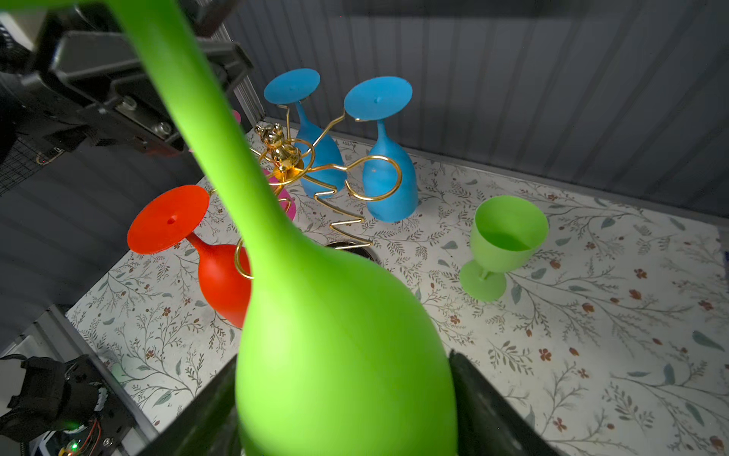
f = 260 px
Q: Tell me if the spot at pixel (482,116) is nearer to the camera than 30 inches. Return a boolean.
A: true
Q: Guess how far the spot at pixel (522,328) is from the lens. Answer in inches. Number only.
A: 15.9
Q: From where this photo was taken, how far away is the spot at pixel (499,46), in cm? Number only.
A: 43.9
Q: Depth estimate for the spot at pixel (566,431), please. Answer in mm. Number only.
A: 330
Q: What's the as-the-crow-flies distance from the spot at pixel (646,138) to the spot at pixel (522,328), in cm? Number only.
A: 37.0
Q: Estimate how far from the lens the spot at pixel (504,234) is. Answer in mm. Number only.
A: 381
